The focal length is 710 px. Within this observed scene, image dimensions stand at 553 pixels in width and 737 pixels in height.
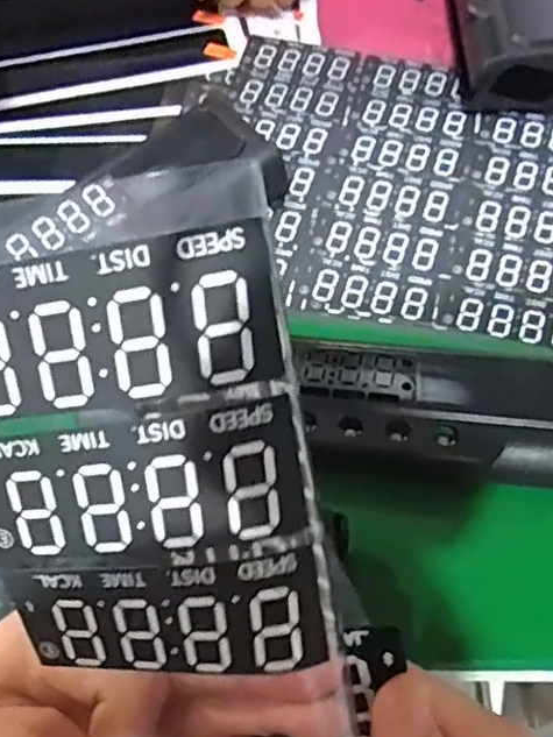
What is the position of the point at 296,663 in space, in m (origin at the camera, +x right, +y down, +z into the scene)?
(0.005, 0.068, 0.157)

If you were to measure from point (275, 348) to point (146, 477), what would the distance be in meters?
0.04

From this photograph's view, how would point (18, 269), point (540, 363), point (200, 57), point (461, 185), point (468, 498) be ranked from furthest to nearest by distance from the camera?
point (200, 57) > point (461, 185) > point (540, 363) > point (468, 498) > point (18, 269)

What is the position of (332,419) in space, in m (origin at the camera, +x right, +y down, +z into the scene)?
(0.026, 0.026, 0.342)

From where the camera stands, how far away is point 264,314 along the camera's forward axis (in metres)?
0.14

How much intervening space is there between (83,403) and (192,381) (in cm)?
2.4

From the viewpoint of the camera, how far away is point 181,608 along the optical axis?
156 millimetres

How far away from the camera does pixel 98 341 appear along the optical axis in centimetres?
14.2

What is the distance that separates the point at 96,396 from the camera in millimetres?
146

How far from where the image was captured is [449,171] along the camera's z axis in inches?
18.05

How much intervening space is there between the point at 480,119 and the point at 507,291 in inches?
4.98

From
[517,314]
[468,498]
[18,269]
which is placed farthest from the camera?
[517,314]

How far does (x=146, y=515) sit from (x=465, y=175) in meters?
0.37

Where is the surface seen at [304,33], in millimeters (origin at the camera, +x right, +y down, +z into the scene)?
(17, -226, 534)

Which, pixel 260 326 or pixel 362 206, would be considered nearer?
pixel 260 326

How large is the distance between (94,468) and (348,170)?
0.35 metres

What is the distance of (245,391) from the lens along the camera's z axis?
0.478 ft

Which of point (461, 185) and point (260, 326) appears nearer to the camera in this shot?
point (260, 326)

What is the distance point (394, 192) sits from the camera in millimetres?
449

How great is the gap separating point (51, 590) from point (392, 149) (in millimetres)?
377

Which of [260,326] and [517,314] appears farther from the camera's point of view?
[517,314]

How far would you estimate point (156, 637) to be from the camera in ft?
0.53

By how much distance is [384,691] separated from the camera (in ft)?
0.58
